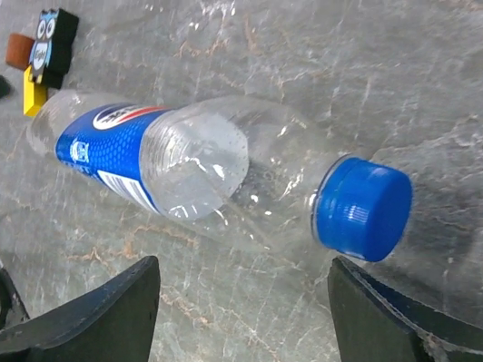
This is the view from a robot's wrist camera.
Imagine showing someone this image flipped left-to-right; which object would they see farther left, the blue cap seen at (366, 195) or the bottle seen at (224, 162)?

the blue cap

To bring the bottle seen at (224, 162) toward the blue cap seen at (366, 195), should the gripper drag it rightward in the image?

yes

